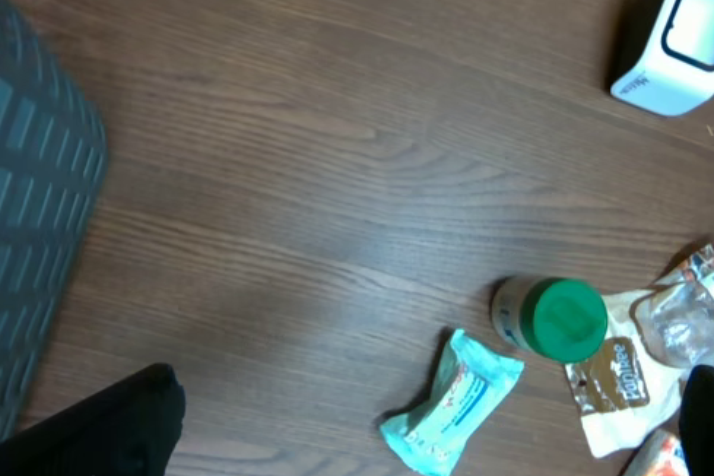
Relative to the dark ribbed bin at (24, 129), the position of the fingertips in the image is lower.
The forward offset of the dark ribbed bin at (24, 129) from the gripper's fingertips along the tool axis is 16.3 cm.
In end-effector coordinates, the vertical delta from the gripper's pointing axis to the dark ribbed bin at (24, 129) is 1.1 cm up.
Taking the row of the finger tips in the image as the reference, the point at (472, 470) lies below it.
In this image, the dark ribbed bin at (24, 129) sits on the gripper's left.
